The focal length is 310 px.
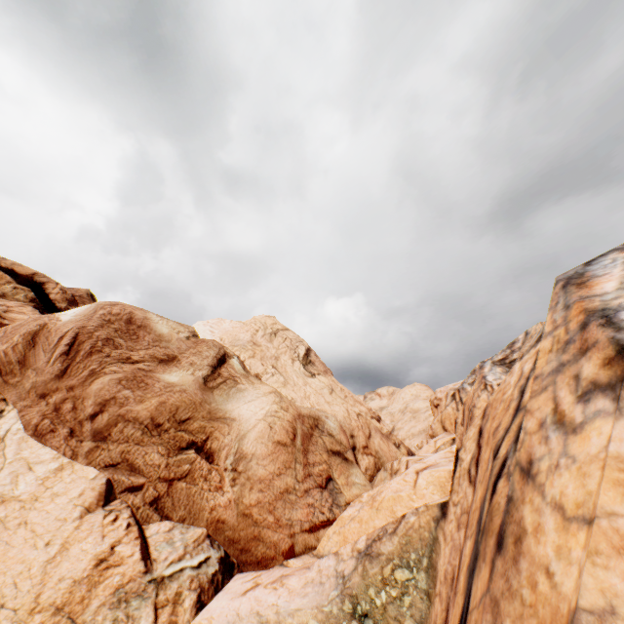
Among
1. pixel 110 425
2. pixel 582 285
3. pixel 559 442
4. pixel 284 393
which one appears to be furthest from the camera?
pixel 284 393

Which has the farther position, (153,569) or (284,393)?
(284,393)

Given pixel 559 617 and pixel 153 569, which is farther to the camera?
pixel 153 569

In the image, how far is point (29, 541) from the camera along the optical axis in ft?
30.3

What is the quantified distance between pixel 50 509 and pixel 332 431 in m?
12.1

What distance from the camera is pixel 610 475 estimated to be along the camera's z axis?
85.5 inches

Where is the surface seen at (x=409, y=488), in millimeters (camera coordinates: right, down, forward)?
(3891, 7028, 12391)

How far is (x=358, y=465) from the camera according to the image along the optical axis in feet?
56.8

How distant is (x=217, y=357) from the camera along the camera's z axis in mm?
16781

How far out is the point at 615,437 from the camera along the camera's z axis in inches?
89.7

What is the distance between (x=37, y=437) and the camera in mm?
12484

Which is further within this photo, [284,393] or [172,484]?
[284,393]

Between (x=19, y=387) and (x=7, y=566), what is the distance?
759 centimetres

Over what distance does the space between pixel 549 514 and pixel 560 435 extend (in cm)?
71

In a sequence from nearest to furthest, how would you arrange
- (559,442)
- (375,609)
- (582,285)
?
(559,442)
(582,285)
(375,609)

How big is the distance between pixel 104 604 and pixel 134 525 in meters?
2.45

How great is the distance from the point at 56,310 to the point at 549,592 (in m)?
40.8

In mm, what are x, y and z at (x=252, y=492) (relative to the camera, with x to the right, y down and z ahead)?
(-2462, 7427, 12812)

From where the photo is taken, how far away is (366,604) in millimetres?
7848

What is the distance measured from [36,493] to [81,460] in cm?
157

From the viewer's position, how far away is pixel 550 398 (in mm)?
3367

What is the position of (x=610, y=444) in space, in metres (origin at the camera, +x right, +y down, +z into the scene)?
(2.18, 0.96, 2.28)

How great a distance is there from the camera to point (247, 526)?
40.8 ft
